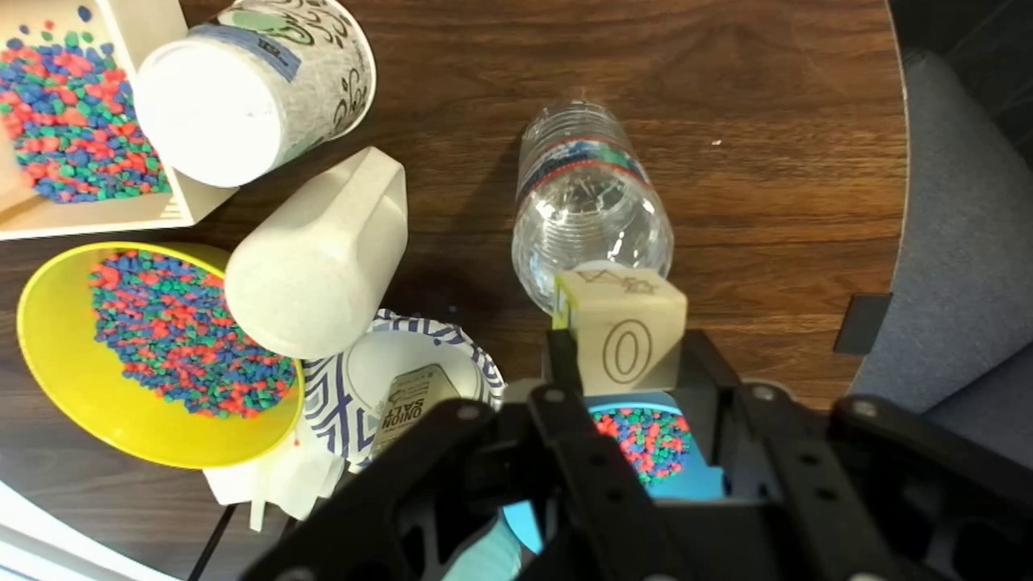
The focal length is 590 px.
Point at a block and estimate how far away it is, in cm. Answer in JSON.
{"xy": [626, 335], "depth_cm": 15.8}
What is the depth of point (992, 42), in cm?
132.2
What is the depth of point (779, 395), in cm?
12.8
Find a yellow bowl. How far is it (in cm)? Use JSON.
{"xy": [161, 355], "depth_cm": 42.7}
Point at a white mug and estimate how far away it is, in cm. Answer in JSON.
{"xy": [318, 258], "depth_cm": 29.4}
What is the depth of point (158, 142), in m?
0.254
